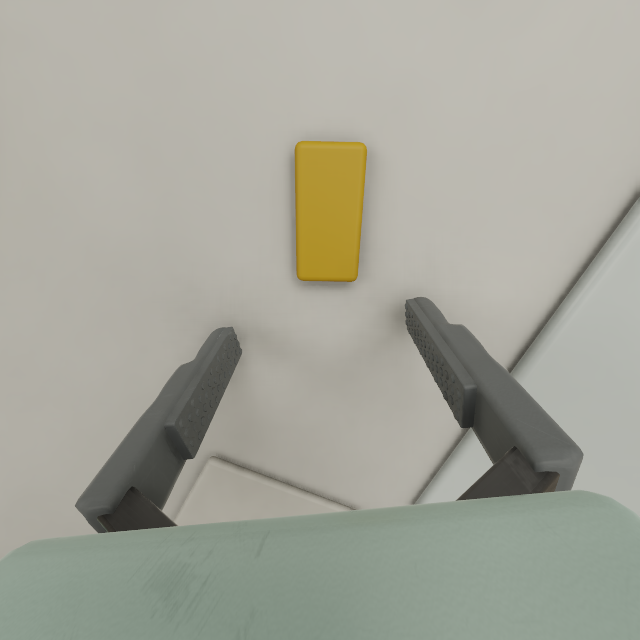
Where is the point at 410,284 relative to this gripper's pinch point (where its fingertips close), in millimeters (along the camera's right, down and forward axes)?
(44, -21, 1)

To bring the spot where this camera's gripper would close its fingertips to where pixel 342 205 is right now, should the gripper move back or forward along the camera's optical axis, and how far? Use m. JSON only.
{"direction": "back", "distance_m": 0.021}

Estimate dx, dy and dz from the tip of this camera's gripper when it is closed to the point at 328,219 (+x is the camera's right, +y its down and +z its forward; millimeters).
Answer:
(4, -45, -19)

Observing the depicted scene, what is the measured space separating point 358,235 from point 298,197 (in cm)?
2.9

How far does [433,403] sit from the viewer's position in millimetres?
165

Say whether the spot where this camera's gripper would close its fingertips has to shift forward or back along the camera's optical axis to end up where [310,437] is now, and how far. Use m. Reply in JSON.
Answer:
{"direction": "forward", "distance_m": 0.041}

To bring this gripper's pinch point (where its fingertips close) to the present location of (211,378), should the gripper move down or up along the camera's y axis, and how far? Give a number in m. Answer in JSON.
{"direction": "down", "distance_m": 0.019}

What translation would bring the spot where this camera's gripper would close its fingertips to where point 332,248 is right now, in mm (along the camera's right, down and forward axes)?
(5, -34, -14)

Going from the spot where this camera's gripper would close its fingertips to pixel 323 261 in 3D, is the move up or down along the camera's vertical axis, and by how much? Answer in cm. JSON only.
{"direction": "up", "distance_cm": 2.9}

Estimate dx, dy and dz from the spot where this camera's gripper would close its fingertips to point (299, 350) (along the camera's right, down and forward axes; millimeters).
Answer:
(-11, 13, 16)

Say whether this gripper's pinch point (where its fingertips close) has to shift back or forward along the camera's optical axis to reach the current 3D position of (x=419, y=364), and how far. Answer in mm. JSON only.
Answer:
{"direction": "forward", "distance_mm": 19}

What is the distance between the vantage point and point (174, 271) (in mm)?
133

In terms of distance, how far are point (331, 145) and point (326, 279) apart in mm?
52

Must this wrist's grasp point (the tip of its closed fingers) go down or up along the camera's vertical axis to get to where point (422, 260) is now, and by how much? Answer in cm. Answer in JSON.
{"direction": "up", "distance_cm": 3.1}

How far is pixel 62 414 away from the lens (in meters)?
0.170

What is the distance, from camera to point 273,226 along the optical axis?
0.410 ft

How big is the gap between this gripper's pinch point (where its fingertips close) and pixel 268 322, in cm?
2.8

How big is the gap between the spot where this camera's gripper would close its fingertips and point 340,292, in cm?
2.0

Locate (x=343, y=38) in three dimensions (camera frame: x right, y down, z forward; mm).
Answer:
(8, -99, 99)

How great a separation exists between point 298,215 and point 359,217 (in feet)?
0.082
